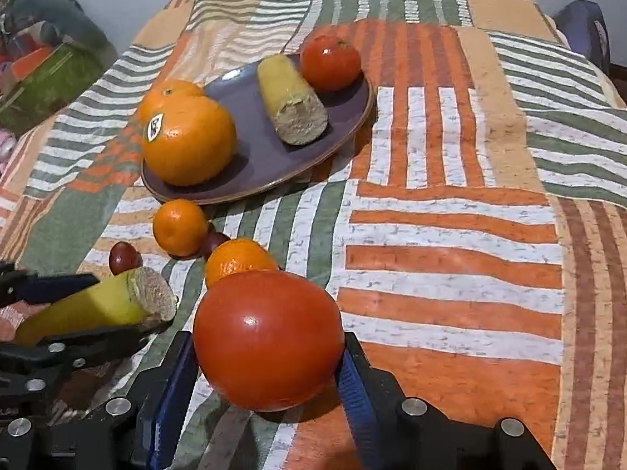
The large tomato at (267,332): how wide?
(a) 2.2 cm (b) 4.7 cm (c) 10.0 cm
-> b
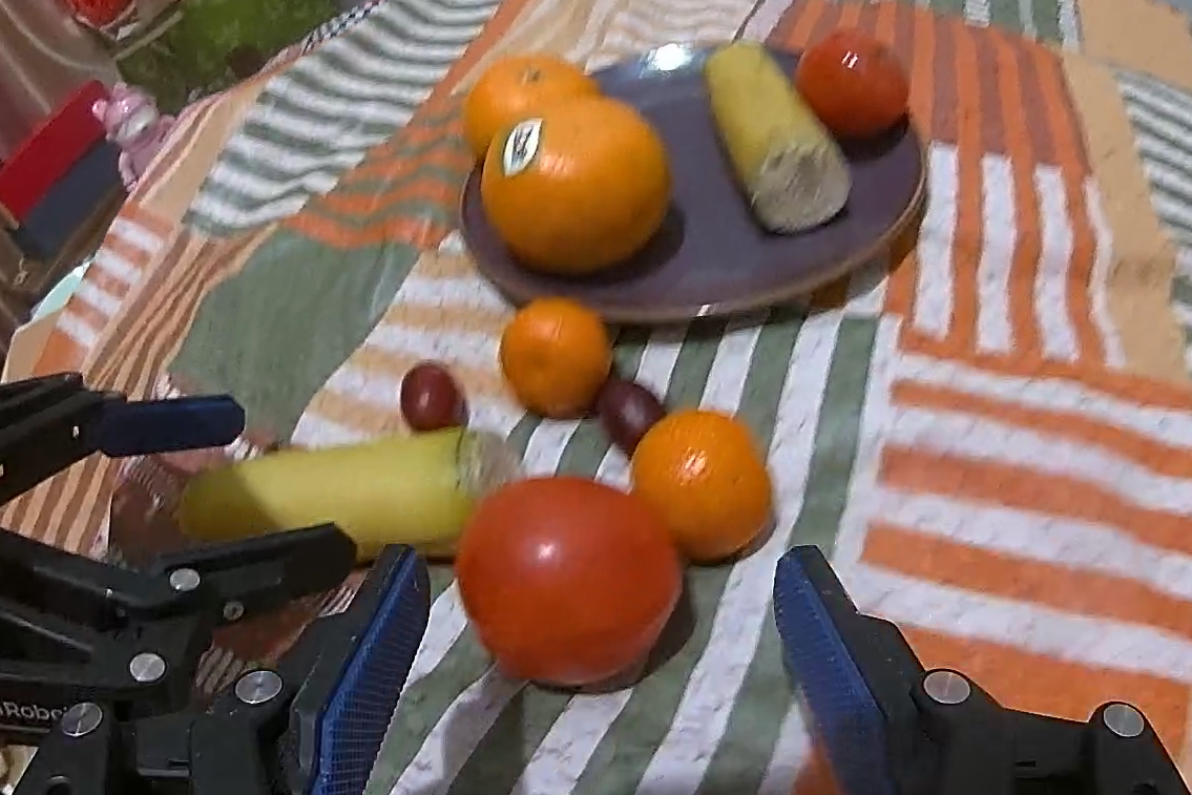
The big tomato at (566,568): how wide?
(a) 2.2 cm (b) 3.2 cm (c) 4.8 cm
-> c
